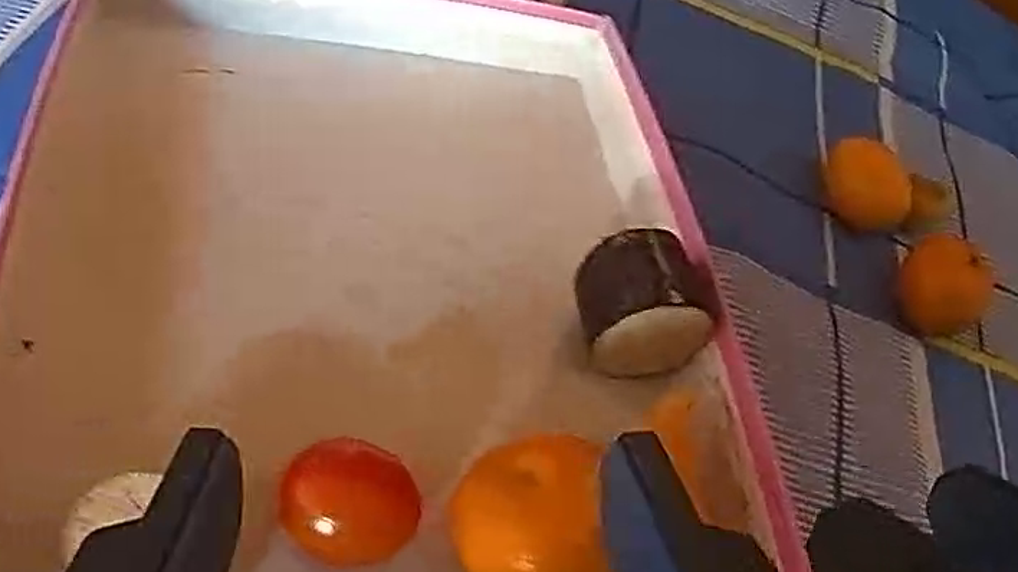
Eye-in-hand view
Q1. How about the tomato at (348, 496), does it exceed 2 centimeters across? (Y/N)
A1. Y

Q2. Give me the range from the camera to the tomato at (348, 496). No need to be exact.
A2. About 18 centimeters from the camera.

